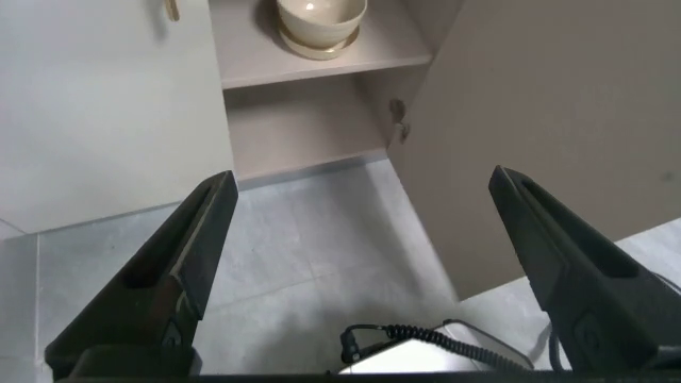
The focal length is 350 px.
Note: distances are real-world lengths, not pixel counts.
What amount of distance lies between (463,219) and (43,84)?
72.3 centimetres

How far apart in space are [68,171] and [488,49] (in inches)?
27.20

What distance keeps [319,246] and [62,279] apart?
547 mm

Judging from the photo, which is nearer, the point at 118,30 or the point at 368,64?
the point at 118,30

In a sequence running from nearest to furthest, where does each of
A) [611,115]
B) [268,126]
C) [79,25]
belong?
[79,25] < [611,115] < [268,126]

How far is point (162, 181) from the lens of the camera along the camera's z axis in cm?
64.6

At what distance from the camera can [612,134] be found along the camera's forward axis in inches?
17.46

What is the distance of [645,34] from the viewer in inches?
15.08

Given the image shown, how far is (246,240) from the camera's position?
0.825 meters

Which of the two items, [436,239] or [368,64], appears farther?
[436,239]

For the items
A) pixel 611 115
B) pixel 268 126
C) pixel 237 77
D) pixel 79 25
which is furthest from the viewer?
pixel 268 126

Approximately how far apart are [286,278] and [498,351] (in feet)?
1.505

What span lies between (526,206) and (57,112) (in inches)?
21.40

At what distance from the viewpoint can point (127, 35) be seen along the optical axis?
387mm

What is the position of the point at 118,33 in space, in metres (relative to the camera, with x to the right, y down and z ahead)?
(-0.245, -0.180, 0.381)

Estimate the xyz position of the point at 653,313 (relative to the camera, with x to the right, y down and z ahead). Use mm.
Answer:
(68, 25, 74)

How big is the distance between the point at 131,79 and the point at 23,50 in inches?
3.98

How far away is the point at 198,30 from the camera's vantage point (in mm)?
413

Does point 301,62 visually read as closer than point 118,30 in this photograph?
No

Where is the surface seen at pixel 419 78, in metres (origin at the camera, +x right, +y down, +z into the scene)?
(0.167, -0.244, 0.719)

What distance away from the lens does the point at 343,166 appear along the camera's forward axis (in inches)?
37.38

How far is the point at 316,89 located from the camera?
93.0cm

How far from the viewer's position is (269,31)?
609mm
